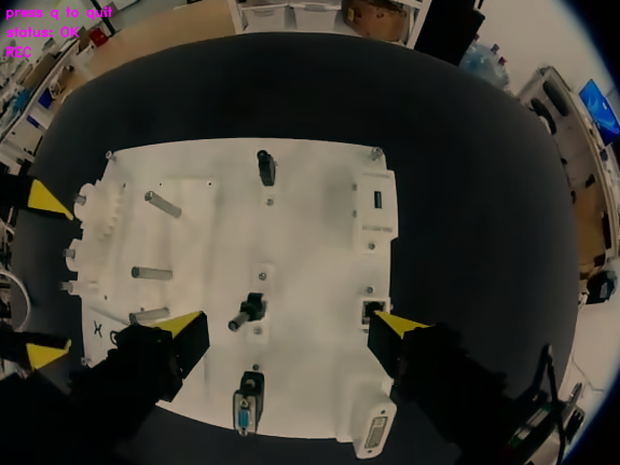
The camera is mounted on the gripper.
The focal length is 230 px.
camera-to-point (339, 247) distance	0.162 meters
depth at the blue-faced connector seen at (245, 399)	0.102 meters
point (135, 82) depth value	0.213 meters
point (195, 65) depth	0.216 meters
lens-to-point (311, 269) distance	0.159 meters
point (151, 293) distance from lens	0.147 meters
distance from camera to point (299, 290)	0.156 meters
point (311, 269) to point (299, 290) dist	0.017 meters
